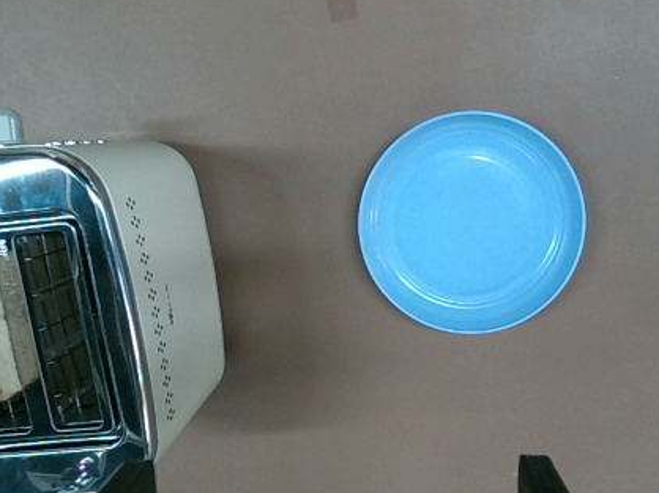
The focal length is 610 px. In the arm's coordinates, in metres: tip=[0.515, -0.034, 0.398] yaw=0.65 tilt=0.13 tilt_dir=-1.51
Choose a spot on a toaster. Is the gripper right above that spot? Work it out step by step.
Toaster: at (96, 224)
Going straight down, the gripper lands at: (399, 222)
Gap right in the picture ≈ -0.188 m
Gap up in the picture ≈ 0.031 m
Picture right, in the arm's axes = (cos(yaw), sin(yaw)) = (cos(0.65), sin(0.65)) = (0.796, 0.605)
Picture up, in the arm's axes = (-sin(yaw), cos(yaw)) = (-0.605, 0.796)
Move = gap right * picture right + gap up * picture up = -0.188 * (0.796, 0.605) + 0.031 * (-0.605, 0.796) = (-0.168, -0.089) m
Goal = tip + move = (0.515, -0.034) + (-0.168, -0.089) = (0.347, -0.123) m
Distance to move = sqrt((-0.168)^2 + (-0.089)^2) = 0.190 m
Lined up (within 0.02 m)? 0.190 >= 0.02, so no
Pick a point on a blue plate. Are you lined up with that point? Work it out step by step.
Blue plate: at (472, 216)
Going straight down, the gripper lands at: (399, 222)
Gap right in the picture ≈ 0.066 m
Gap up in the picture ≈ 0.004 m
Picture right, in the arm's axes = (cos(yaw), sin(yaw)) = (cos(0.65), sin(0.65)) = (0.796, 0.605)
Picture up, in the arm's axes = (-sin(yaw), cos(yaw)) = (-0.605, 0.796)
Move = gap right * picture right + gap up * picture up = 0.066 * (0.796, 0.605) + 0.004 * (-0.605, 0.796) = (0.050, 0.043) m
Goal = tip + move = (0.515, -0.034) + (0.050, 0.043) = (0.565, 0.009) m
Distance to move = sqrt(0.050^2 + 0.043^2) = 0.066 m
Lined up (within 0.02 m)? 0.066 >= 0.02, so no
